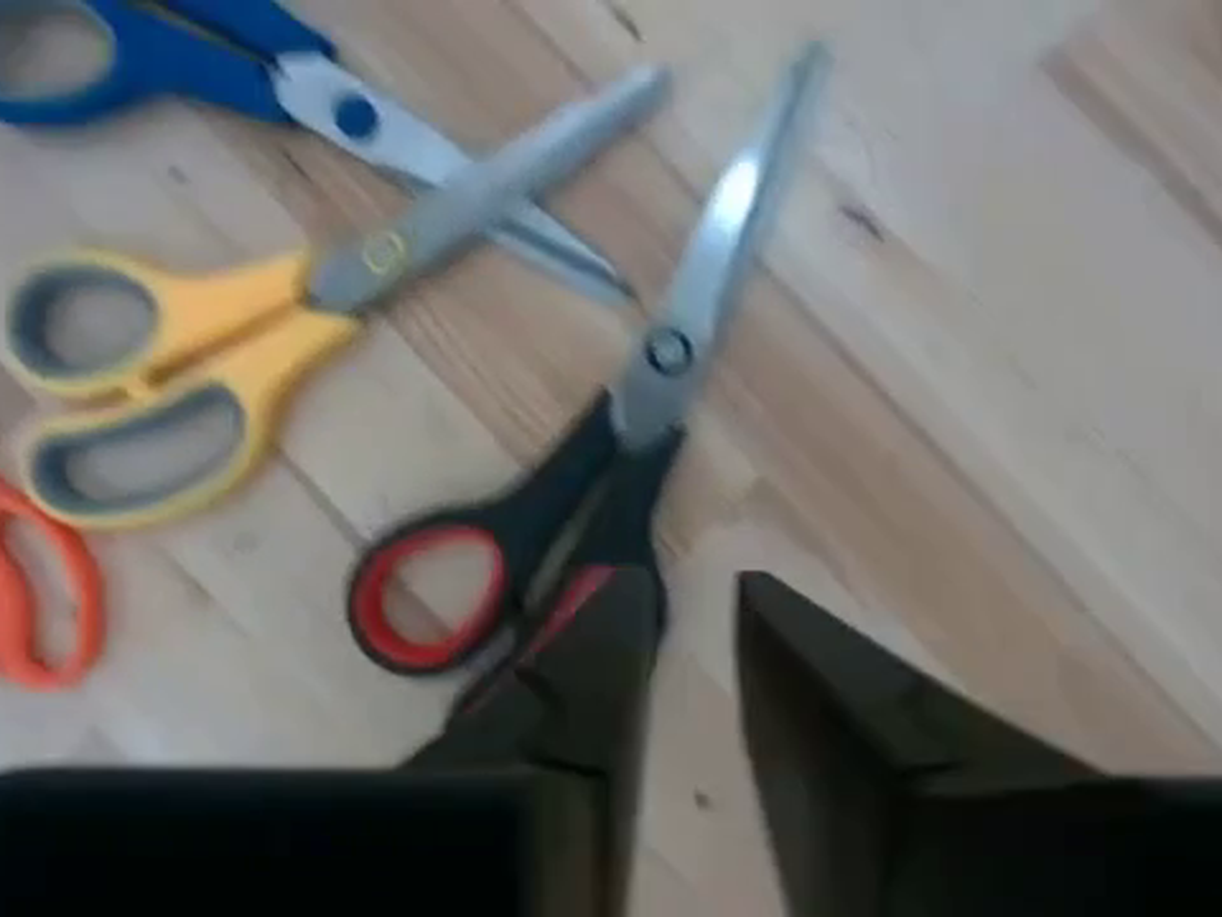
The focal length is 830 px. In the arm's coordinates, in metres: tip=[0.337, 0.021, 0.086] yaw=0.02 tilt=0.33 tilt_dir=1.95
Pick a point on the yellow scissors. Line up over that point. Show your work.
Yellow scissors: at (250, 322)
Where the gripper would land: (707, 515)
Gap right in the picture ≈ -0.116 m
Gap up in the picture ≈ 0.049 m
Picture right, in the arm's axes = (cos(yaw), sin(yaw)) = (cos(0.02), sin(0.02)) = (1.000, 0.020)
Picture up, in the arm's axes = (-sin(yaw), cos(yaw)) = (-0.020, 1.000)
Move = gap right * picture right + gap up * picture up = -0.116 * (1.000, 0.020) + 0.049 * (-0.020, 1.000) = (-0.117, 0.047) m
Target = tip + move = (0.337, 0.021) + (-0.117, 0.047) = (0.220, 0.068) m
Length of the move = sqrt((-0.117)^2 + 0.047^2) = 0.126 m
Lined up before the move (within 0.02 m)? 0.126 >= 0.02, so no
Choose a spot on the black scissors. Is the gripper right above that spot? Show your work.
Black scissors: at (612, 454)
Where the gripper would land: (707, 515)
Gap right in the picture ≈ -0.024 m
Gap up in the picture ≈ 0.015 m
Picture right, in the arm's axes = (cos(yaw), sin(yaw)) = (cos(0.02), sin(0.02)) = (1.000, 0.020)
Picture up, in the arm's axes = (-sin(yaw), cos(yaw)) = (-0.020, 1.000)
Move = gap right * picture right + gap up * picture up = -0.024 * (1.000, 0.020) + 0.015 * (-0.020, 1.000) = (-0.024, 0.015) m
Target = tip + move = (0.337, 0.021) + (-0.024, 0.015) = (0.313, 0.036) m
Length of the move = sqrt((-0.024)^2 + 0.015^2) = 0.028 m
Lined up (within 0.02 m)? 0.028 >= 0.02, so no
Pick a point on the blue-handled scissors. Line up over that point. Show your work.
Blue-handled scissors: at (227, 52)
Where the gripper would land: (707, 515)
Gap right in the picture ≈ -0.120 m
Gap up in the picture ≈ 0.116 m
Picture right, in the arm's axes = (cos(yaw), sin(yaw)) = (cos(0.02), sin(0.02)) = (1.000, 0.020)
Picture up, in the arm's axes = (-sin(yaw), cos(yaw)) = (-0.020, 1.000)
Move = gap right * picture right + gap up * picture up = -0.120 * (1.000, 0.020) + 0.116 * (-0.020, 1.000) = (-0.122, 0.114) m
Target = tip + move = (0.337, 0.021) + (-0.122, 0.114) = (0.215, 0.135) m
Length of the move = sqrt((-0.122)^2 + 0.114^2) = 0.167 m
Lined up before the move (within 0.02 m)? 0.167 >= 0.02, so no
